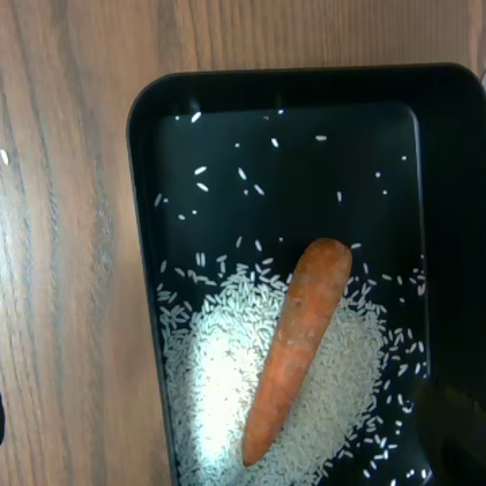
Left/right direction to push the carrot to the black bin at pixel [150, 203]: left.
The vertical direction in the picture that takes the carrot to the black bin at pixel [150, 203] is up.
